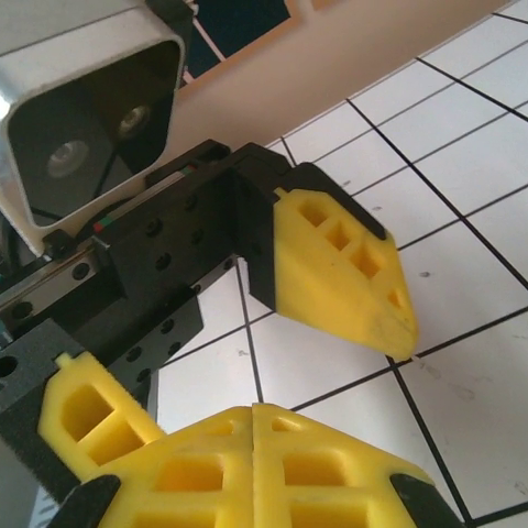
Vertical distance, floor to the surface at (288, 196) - 188 mm
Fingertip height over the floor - 187 mm
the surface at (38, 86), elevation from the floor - 258 mm
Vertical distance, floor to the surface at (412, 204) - 0 mm
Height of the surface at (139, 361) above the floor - 167 mm
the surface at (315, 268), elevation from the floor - 168 mm
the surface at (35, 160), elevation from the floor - 247 mm
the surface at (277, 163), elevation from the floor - 193 mm
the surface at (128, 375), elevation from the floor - 167 mm
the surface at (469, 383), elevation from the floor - 0 mm
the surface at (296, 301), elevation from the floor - 150 mm
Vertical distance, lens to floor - 264 mm
